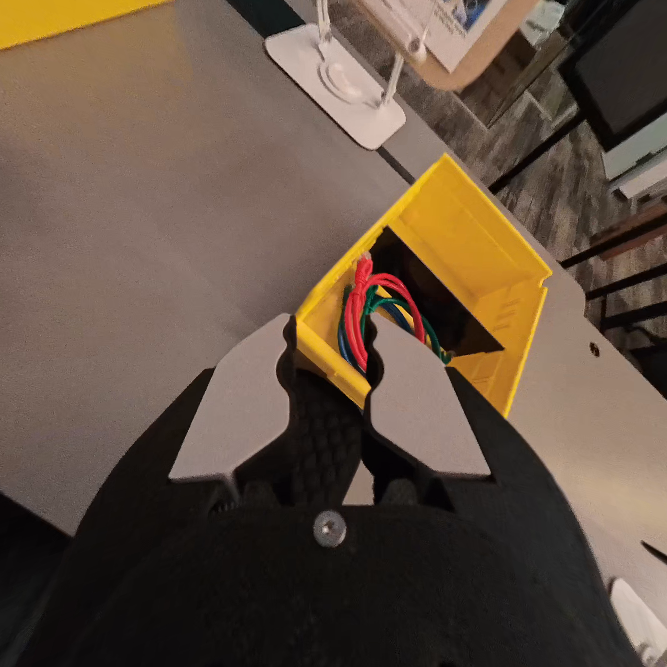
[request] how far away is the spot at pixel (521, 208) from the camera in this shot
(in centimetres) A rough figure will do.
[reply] about 211 cm
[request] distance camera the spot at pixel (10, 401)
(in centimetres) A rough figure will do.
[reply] about 21 cm
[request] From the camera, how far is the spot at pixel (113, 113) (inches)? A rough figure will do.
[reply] about 12 in
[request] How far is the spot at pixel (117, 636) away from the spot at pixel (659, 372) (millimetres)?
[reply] about 1348 mm
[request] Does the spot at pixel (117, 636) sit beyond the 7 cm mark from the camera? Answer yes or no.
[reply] no
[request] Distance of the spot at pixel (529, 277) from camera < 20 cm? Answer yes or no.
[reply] no
